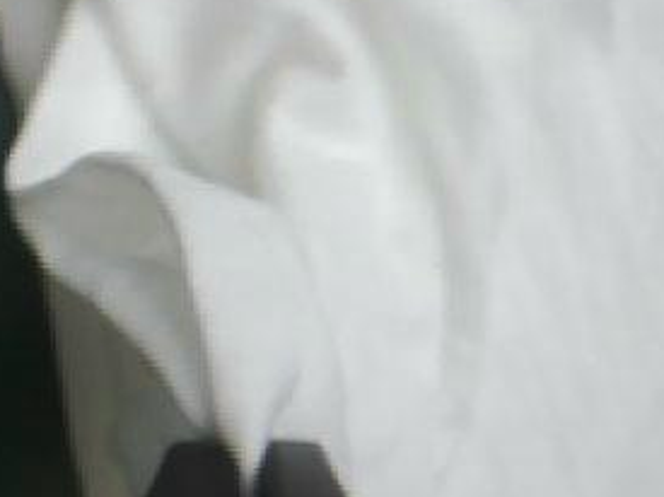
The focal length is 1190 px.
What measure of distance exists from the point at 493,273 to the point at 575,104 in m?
0.034

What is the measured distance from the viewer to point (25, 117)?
0.186 meters

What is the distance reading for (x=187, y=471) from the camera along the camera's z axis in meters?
0.108

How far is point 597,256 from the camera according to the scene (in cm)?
21.3

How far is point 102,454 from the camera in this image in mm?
190

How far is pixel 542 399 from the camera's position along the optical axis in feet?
0.685

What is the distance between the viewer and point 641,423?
21.6 cm

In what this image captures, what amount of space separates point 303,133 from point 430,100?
2.4 centimetres

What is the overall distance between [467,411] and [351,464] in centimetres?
2.4

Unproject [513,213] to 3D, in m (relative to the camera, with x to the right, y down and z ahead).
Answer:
(0.031, -0.006, 0.207)

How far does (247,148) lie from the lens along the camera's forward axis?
0.625 feet

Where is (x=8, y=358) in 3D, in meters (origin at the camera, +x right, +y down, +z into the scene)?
(-0.052, 0.018, 0.189)

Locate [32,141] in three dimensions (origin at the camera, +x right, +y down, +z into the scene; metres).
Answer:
(-0.046, -0.017, 0.182)

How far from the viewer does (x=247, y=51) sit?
0.191 m

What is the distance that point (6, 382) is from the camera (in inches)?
7.43
